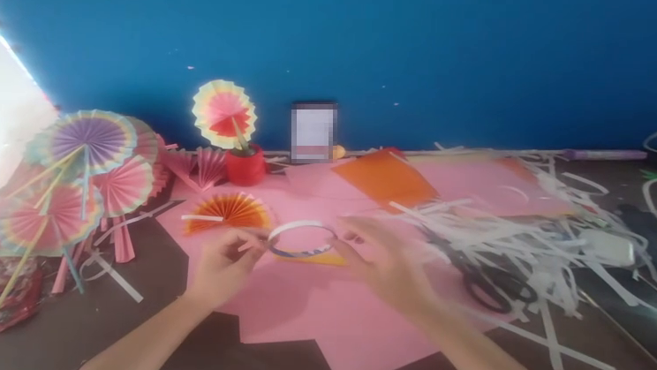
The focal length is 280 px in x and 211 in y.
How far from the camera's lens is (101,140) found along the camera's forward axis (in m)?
0.345

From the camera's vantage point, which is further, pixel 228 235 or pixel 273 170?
pixel 273 170

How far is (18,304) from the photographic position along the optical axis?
275 mm

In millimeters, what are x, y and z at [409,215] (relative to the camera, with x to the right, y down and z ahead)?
(115, 58, 498)

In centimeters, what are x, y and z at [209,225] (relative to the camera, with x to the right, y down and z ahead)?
(-17.5, 8.4, 41.0)

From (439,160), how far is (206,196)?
434 mm

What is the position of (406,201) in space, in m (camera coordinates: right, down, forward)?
(0.116, 0.030, 0.515)

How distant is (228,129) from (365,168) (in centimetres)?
27.1

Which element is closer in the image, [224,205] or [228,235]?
[228,235]

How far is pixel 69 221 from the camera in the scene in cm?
32.5

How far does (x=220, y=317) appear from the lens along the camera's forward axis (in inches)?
13.02

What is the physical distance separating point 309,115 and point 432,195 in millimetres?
261

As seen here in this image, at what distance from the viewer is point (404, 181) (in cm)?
54.2

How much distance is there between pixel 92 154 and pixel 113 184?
0.232 ft

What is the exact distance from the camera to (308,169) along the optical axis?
54.5 centimetres

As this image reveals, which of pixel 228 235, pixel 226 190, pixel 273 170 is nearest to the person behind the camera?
pixel 228 235

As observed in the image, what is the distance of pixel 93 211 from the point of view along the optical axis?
336mm

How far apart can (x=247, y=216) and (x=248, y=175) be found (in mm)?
95

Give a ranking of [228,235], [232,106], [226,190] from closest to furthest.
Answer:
[228,235]
[232,106]
[226,190]

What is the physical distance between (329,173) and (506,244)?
0.262m

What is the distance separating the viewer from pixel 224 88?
384 millimetres

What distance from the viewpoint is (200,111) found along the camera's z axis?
1.142 ft
